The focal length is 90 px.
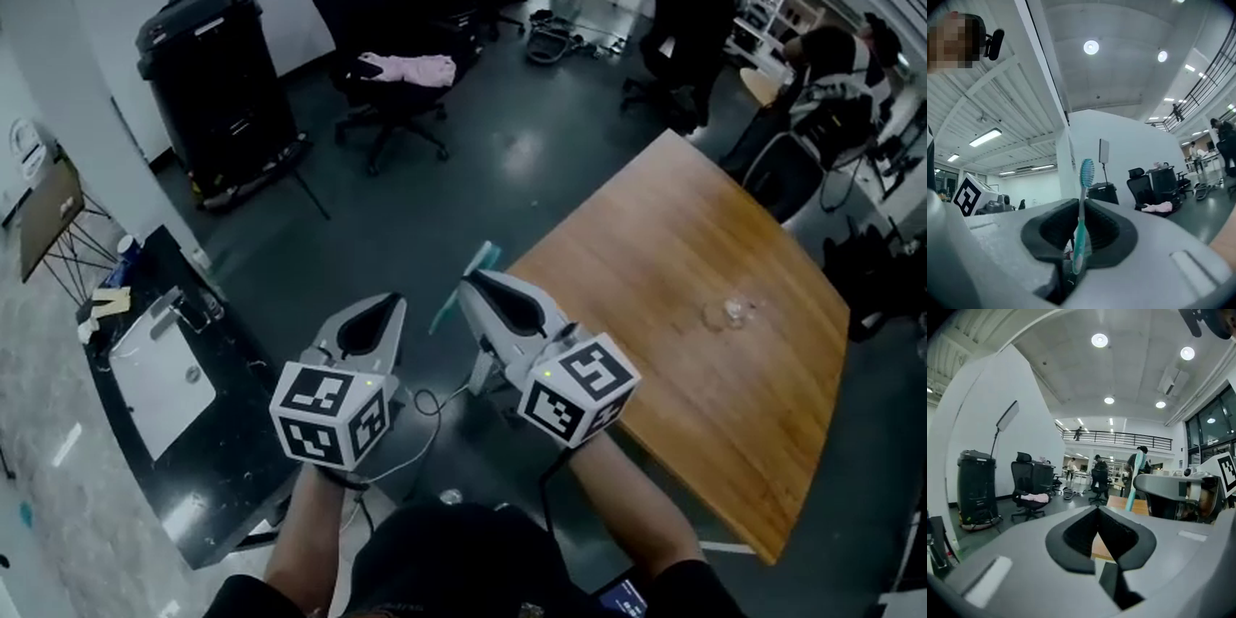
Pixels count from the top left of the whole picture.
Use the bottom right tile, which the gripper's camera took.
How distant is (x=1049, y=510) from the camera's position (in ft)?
6.763

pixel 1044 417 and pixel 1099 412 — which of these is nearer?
pixel 1044 417

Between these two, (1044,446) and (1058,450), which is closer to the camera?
(1044,446)

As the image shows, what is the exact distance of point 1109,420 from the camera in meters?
6.974

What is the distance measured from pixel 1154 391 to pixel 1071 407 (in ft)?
18.742

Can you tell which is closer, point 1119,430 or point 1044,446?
point 1044,446

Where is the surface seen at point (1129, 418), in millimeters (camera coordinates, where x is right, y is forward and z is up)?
(3300, 5417, 3205)

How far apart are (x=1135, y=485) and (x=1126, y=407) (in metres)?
6.780

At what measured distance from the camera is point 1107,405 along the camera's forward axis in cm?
542.1

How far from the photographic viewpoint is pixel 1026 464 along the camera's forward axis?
162.0 cm

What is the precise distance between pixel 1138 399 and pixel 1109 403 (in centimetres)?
207.8

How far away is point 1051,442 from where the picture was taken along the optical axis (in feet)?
11.093

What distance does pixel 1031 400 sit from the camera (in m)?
2.126

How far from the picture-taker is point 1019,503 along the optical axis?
1255 millimetres

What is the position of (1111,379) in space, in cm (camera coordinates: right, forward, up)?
(144.8, 363.9, 457.6)

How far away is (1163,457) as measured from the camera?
4157mm

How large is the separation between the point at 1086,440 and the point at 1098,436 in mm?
873

